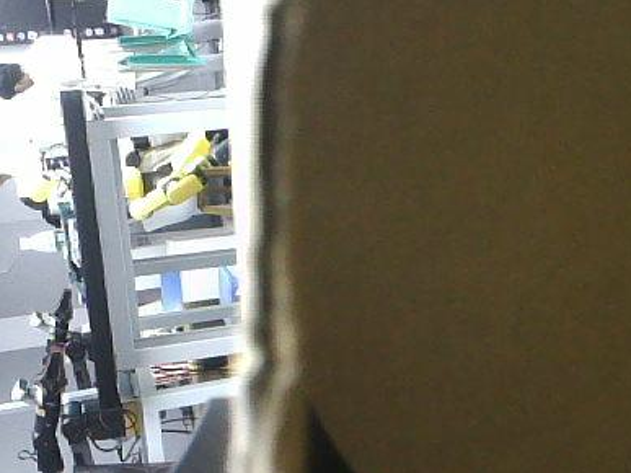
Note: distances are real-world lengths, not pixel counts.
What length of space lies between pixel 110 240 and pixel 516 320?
177.8 cm

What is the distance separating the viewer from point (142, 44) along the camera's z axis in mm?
3367

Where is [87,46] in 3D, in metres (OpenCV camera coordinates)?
(-1.004, -0.838, 3.499)

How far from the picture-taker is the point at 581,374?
0.375 ft

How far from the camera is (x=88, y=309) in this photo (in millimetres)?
1791

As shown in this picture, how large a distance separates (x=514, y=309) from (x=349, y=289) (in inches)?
0.90

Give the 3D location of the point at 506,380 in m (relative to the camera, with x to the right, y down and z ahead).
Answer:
(0.026, 0.020, 0.112)

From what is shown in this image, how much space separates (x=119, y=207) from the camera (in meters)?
1.84

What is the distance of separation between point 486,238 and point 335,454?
0.04 metres

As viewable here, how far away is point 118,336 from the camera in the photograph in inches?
72.14

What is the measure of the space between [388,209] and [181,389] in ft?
6.66

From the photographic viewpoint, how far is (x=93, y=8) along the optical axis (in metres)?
3.69

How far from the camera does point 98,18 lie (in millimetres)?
3695

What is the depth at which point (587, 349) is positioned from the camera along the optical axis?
0.374 feet

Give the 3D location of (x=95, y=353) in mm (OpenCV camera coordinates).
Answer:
(-502, 267, 1806)

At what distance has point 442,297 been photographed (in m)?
0.11
